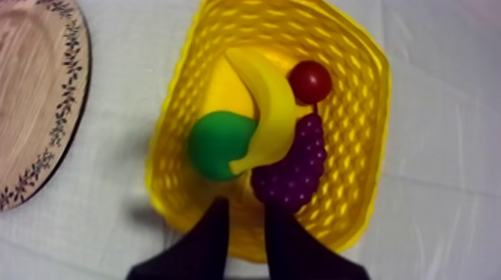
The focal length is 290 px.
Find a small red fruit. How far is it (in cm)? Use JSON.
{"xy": [309, 80], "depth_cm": 28.3}
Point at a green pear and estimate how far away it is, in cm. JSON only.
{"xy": [215, 145], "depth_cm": 23.9}
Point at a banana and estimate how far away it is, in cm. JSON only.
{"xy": [268, 104], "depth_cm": 25.5}
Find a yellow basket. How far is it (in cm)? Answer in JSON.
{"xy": [358, 149], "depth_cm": 25.8}
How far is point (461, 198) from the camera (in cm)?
36.5
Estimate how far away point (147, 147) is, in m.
0.279
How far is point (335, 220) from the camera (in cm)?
24.8
